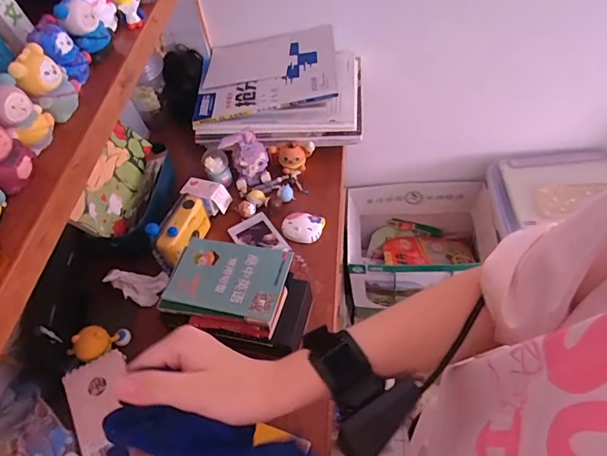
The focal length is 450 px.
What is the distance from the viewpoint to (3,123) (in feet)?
1.030

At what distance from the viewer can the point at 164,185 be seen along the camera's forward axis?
0.829 m

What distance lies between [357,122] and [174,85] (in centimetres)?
37.9

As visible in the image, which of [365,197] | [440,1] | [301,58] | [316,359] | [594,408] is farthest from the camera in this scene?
[365,197]

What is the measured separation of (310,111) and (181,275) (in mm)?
379

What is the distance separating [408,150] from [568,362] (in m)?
0.939

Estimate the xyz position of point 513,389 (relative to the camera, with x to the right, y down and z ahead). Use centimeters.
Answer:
(12.5, 9.6, 26.5)

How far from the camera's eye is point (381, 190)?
1.199m

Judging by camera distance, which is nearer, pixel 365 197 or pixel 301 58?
pixel 301 58

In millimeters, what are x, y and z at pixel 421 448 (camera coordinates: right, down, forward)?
(116, 216, 438)

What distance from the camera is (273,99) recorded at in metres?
0.772

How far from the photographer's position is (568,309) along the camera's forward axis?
10.76 inches

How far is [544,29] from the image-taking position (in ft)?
2.234

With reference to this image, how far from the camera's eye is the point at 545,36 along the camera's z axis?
0.698m

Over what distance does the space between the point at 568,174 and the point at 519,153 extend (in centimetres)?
12.1

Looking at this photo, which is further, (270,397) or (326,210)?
(326,210)

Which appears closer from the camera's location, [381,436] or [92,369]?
[381,436]

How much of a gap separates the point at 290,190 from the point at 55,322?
0.401 metres

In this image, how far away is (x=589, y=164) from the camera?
993 millimetres

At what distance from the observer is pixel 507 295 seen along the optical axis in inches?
12.85

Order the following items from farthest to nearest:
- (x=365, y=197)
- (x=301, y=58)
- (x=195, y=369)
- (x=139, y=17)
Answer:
(x=365, y=197) → (x=301, y=58) → (x=139, y=17) → (x=195, y=369)

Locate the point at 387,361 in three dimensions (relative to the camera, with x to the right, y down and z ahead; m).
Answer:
(0.067, 0.106, 0.357)

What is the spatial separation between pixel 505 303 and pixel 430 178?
859 millimetres
